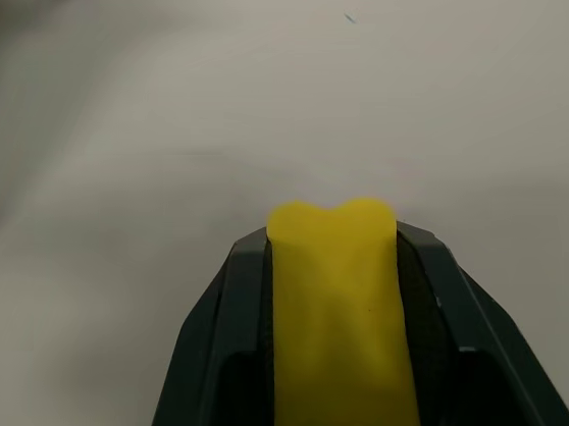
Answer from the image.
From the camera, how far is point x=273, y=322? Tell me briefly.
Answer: The distance between the lens and point x=273, y=322 is 7.9 cm.
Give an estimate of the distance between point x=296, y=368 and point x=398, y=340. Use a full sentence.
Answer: Point x=398, y=340 lies at a distance from point x=296, y=368 of about 2.1 cm.
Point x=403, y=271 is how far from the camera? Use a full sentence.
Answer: The distance between the camera and point x=403, y=271 comes out to 8.3 cm.
